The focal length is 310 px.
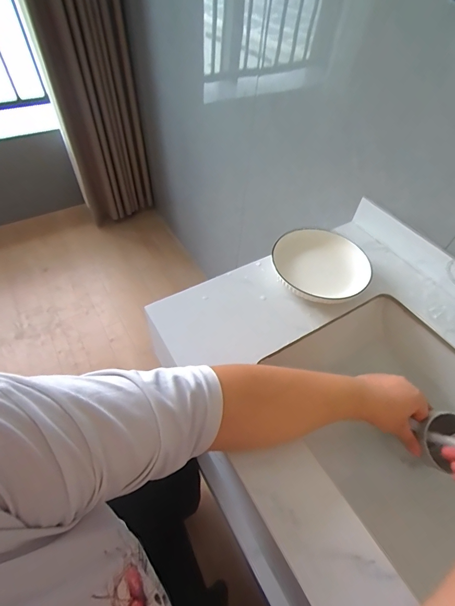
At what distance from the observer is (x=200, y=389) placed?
1.082 feet

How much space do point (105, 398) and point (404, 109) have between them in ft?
2.068

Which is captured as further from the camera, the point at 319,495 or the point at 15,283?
the point at 15,283

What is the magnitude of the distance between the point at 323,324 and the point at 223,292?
0.175 m

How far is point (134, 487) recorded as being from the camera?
291mm

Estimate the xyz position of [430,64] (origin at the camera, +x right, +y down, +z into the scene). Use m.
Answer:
(0.305, -0.358, 0.471)

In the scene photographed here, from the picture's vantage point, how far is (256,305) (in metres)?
0.537

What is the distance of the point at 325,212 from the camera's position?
75.0 cm

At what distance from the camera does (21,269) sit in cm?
155.2

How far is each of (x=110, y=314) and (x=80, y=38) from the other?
116.8 cm

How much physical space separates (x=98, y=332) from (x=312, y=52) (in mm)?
2319

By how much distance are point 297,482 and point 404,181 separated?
54.0 cm

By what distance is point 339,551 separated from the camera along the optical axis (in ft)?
1.086

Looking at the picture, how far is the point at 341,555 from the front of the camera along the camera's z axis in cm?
32.9

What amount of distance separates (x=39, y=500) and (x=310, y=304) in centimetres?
44.5

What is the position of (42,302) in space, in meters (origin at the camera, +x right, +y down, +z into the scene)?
(-0.850, -0.001, 1.442)

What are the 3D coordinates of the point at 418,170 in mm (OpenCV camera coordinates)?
(334, -233, 551)

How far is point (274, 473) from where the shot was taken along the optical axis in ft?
1.219

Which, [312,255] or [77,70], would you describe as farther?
[77,70]

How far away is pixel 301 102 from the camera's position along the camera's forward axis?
938 mm

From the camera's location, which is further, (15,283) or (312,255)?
(15,283)

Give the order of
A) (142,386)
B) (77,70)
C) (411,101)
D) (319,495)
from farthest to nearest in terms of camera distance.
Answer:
(77,70) > (411,101) > (319,495) > (142,386)

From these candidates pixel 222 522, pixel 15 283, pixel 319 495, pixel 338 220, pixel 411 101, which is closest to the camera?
pixel 319 495
